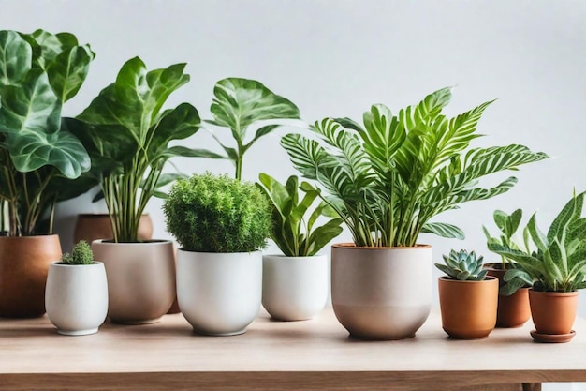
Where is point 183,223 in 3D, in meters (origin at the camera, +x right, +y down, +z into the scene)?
(-0.18, 0.05, 1.14)

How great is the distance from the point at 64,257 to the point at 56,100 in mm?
273

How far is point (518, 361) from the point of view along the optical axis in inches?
38.4

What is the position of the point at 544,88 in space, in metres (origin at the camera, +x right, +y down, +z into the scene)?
(0.56, -0.24, 1.51)

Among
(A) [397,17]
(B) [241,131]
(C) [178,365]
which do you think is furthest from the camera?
(A) [397,17]

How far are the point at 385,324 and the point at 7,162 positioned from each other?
75cm

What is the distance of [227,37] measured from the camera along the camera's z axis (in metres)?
1.50

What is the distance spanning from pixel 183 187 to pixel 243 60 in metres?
0.47

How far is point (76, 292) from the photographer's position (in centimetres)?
113

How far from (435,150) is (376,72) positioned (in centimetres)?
46

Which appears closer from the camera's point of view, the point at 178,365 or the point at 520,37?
the point at 178,365

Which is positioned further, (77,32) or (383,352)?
(77,32)

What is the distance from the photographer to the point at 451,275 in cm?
113

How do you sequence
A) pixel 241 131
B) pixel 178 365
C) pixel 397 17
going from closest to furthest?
pixel 178 365, pixel 241 131, pixel 397 17

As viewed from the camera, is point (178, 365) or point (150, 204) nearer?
point (178, 365)

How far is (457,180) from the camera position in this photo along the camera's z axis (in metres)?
1.09

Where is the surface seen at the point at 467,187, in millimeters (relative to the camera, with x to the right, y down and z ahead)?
(284, -12, 1105)

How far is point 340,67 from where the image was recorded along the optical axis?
1.50 meters

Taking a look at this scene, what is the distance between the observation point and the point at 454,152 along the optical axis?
3.70 ft

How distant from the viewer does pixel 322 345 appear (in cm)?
108

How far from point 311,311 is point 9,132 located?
624 millimetres

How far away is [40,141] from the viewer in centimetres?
113

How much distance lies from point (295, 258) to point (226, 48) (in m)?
0.52
